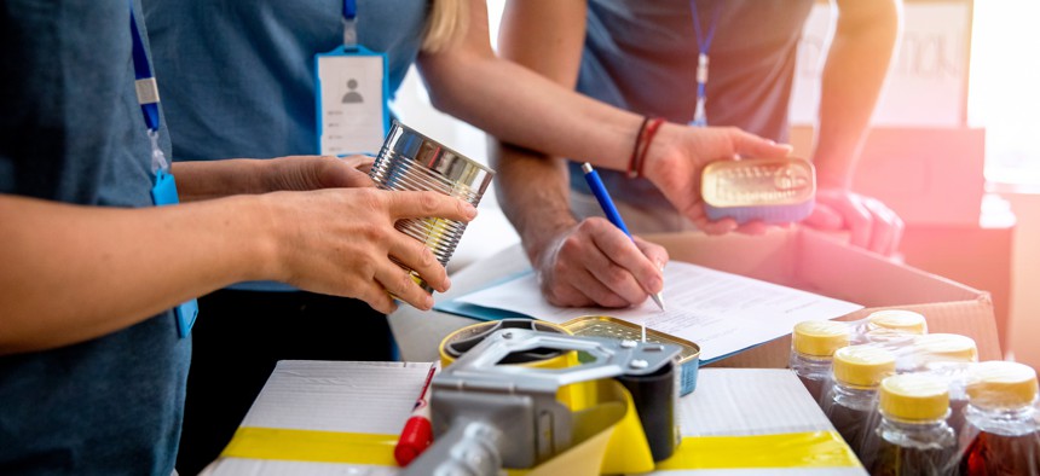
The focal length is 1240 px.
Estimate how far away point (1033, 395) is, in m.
0.61
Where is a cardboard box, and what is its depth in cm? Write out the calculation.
Pixel: (838, 283)
Edges: (645, 237), (993, 317)
Apparent span = sqrt((993 - 645)**2 + (317 - 237)**2) = 357 px
Physical span ~ 28.1 cm
Distance = focal length * physical span / apparent span = 1240 * 28.1 / 357 = 97.6 cm
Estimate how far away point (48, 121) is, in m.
0.61
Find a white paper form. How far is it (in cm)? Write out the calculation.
Pixel: (689, 308)
Edges: (461, 297), (860, 308)
Apparent span = sqrt((860 - 461)**2 + (308 - 297)**2) = 399 px
Physical span ~ 28.2 cm
Distance = focal length * physical span / apparent span = 1240 * 28.2 / 399 = 87.6 cm
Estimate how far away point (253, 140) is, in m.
0.94
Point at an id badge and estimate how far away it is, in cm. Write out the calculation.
Pixel: (171, 198)
Edges: (161, 169), (188, 335)
Apparent span = sqrt((188 - 161)**2 + (335 - 169)**2) = 168 px
Physical span ~ 9.4 cm
Distance = focal length * physical span / apparent span = 1240 * 9.4 / 168 = 69.4 cm
